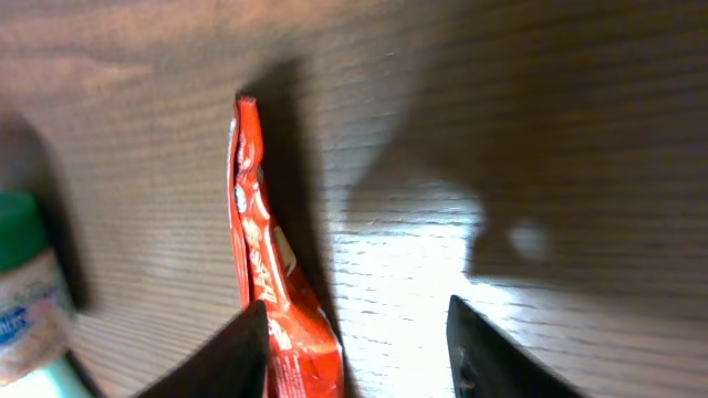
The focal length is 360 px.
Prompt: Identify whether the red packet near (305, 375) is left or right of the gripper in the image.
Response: left

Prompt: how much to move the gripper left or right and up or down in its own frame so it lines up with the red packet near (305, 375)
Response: 1.6 cm to the left; 4.3 cm down

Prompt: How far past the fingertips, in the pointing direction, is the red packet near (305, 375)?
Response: 2.0 cm

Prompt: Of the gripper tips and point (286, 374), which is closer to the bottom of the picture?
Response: point (286, 374)

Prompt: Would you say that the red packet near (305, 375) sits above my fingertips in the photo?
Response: no

